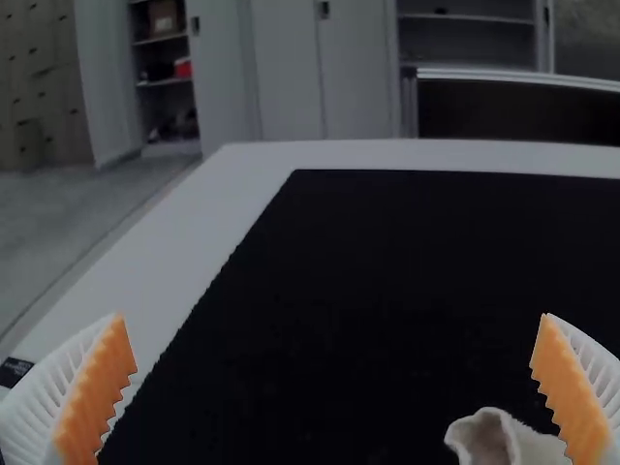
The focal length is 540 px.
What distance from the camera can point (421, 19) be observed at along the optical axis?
3.439 meters

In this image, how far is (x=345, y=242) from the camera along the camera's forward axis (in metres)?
0.643

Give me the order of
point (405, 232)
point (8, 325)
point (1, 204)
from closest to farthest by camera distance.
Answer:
point (405, 232) → point (8, 325) → point (1, 204)

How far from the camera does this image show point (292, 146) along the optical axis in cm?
106.8

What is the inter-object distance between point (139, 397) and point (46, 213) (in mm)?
3338

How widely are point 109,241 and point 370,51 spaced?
200.0 centimetres

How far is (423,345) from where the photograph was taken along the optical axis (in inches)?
17.77

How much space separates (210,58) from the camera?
126.63 inches

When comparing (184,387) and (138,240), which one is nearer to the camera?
(184,387)

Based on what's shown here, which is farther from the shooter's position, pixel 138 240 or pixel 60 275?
pixel 60 275

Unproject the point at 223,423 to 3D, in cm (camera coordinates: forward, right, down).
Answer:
(37.3, -8.6, 13.7)

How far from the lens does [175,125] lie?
411.8 cm

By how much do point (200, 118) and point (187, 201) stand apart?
2.669m

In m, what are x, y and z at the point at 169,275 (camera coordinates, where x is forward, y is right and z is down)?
(0.596, -0.197, 0.039)

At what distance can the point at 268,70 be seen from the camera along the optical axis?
348.9cm

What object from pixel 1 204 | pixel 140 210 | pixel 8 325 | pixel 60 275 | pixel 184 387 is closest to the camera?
pixel 184 387

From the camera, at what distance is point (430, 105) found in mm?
1587

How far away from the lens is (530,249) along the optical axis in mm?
598

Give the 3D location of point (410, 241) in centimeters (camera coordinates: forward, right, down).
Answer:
(63.6, 8.6, 0.0)

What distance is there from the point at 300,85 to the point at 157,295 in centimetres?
314.0

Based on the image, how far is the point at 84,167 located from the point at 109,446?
428.7 cm

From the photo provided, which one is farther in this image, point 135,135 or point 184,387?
point 135,135

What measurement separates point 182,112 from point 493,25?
2509 millimetres
